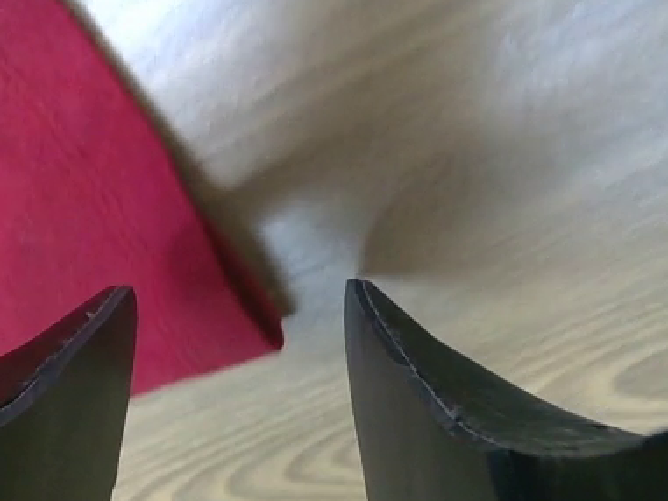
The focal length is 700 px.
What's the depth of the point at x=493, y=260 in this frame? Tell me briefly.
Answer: 0.154m, roughly.
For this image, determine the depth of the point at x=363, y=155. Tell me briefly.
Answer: It's roughly 0.146m from the lens.
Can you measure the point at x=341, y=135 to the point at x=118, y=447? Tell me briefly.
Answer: Straight line: 0.075m.
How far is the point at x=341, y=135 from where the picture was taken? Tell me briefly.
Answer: Maybe 0.144m.
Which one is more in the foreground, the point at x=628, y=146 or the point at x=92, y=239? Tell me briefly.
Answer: The point at x=628, y=146, it seems.
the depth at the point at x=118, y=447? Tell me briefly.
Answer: That's 0.127m.
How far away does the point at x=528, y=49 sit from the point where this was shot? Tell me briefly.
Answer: The point at x=528, y=49 sits about 0.132m away.
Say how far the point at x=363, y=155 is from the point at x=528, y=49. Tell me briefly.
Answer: 0.038m or so.
